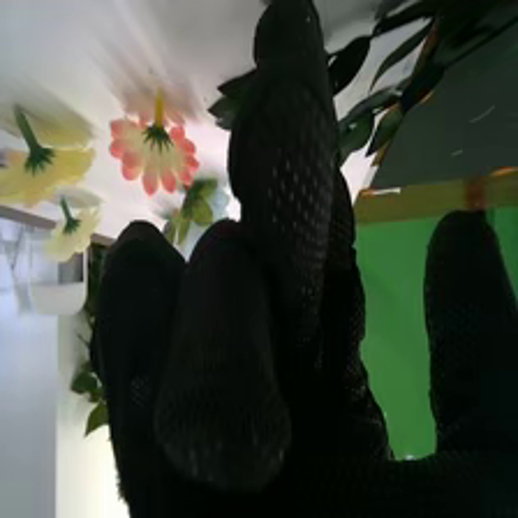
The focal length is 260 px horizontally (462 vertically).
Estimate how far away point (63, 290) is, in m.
2.391
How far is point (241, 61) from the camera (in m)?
0.101
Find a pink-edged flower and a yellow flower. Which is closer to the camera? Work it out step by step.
Pink-edged flower: at (158, 156), depth ≈ 11.8 cm
Yellow flower: at (70, 237), depth ≈ 20.8 cm
Compare the depths: 11.8 < 20.8
Closer: pink-edged flower
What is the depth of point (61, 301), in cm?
237.9
